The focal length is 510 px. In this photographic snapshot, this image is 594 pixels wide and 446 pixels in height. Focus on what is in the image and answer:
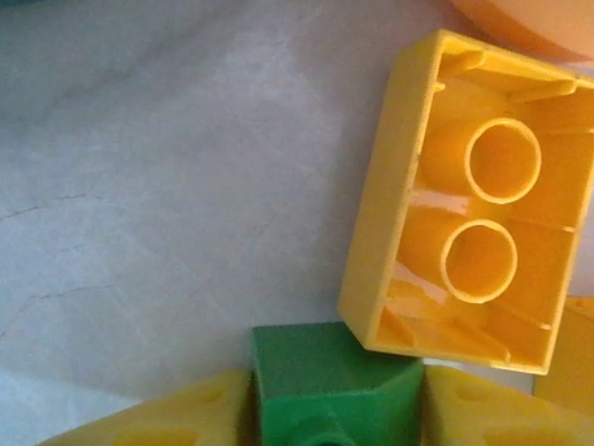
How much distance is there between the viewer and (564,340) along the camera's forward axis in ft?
0.326

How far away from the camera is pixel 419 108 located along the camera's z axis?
0.073 meters

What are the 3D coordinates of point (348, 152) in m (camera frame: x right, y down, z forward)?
(0.010, -0.013, 0.094)

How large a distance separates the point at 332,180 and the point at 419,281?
0.026 metres

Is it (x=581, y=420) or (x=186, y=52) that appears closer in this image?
(x=581, y=420)

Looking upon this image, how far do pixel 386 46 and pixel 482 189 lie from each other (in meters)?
0.032

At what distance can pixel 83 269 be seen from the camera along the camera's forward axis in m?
0.090

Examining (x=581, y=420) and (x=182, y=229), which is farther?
(x=182, y=229)

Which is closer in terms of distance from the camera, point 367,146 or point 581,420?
point 581,420

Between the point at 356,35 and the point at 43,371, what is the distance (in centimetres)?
8.1

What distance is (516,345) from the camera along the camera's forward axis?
0.084m

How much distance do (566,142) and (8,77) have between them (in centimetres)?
9.2

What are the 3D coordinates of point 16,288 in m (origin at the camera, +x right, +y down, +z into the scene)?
(-0.047, 0.011, 0.089)

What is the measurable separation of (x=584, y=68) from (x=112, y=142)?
0.092m

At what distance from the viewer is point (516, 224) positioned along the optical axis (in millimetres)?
89

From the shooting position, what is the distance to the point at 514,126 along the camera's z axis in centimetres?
7.7

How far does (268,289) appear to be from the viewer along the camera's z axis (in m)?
0.095

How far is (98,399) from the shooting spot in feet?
0.306

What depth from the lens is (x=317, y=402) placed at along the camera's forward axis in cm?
7.2

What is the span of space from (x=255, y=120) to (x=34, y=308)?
1.95 inches

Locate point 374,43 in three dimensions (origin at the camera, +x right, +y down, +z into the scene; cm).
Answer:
(1.4, -3.3, 9.2)
